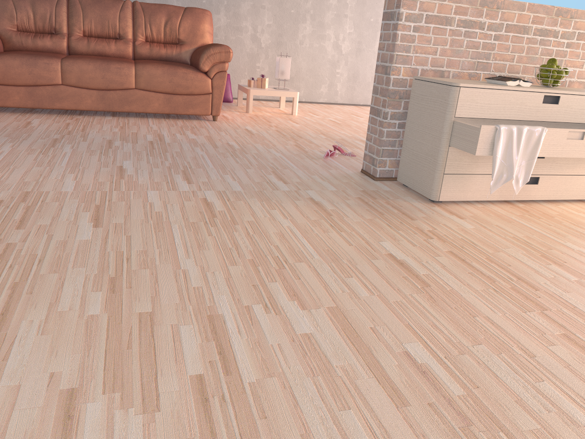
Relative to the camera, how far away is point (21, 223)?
192 centimetres

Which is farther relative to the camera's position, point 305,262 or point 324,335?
point 305,262

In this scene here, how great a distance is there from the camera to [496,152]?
235 centimetres

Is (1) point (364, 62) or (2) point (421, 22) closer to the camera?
(2) point (421, 22)

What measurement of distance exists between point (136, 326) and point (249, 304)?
1.06ft

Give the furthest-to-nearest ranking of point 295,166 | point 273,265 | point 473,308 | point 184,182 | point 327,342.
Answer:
point 295,166 > point 184,182 > point 273,265 > point 473,308 > point 327,342

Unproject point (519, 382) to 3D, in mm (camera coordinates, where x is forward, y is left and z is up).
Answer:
(1234, -553, -397)

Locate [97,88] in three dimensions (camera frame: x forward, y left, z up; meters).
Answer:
(4.13, 1.59, 1.06)

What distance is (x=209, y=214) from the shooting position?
2.19 metres

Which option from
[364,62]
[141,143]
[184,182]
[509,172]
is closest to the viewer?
[509,172]

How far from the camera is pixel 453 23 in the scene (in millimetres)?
2805

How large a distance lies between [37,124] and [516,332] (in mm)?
3531

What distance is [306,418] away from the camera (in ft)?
3.45

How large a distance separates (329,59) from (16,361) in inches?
231

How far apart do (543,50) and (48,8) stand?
13.2 ft

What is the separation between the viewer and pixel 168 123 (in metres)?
4.24

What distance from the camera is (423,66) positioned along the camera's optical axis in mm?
2839

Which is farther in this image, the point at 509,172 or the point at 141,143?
the point at 141,143

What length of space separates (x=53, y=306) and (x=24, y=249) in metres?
0.43

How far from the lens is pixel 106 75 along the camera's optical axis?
4102mm

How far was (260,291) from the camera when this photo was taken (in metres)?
1.56

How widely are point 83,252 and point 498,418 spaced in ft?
4.43

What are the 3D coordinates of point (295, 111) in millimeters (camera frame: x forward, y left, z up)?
(5334, -33, 1134)
